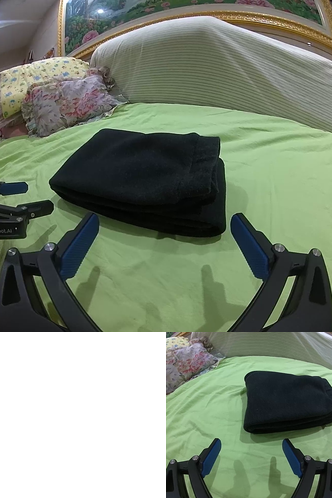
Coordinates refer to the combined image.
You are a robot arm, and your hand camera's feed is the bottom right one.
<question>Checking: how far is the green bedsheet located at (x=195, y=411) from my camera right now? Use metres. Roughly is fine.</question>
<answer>0.22 metres.</answer>
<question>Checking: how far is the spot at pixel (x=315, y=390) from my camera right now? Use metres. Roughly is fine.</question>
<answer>0.17 metres.</answer>
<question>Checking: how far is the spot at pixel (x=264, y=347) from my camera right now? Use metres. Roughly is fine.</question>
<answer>0.43 metres.</answer>
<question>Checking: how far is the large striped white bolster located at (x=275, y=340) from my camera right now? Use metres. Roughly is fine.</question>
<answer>0.37 metres.</answer>
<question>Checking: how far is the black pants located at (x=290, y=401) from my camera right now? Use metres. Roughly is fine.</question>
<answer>0.16 metres.</answer>
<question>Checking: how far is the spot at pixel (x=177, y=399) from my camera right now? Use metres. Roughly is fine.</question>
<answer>0.27 metres.</answer>
